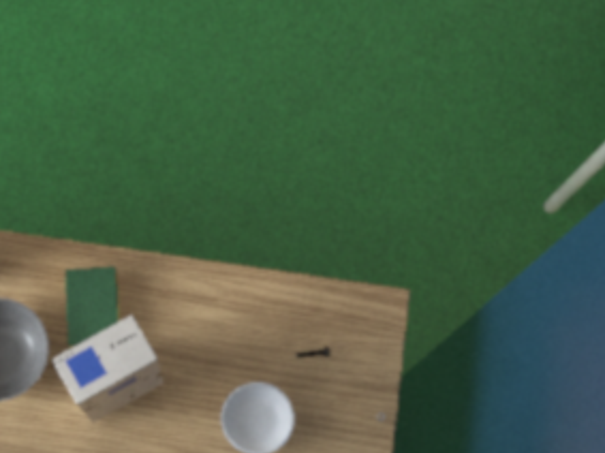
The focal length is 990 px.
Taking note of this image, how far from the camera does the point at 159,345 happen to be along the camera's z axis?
4.164ft

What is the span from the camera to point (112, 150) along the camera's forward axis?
210.1 cm

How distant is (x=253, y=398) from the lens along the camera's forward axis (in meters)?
1.254

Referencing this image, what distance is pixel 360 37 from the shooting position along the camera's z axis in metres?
2.241

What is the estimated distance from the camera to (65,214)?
2.046m

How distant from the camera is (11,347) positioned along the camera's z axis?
1245 mm

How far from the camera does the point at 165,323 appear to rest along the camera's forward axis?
4.197 feet
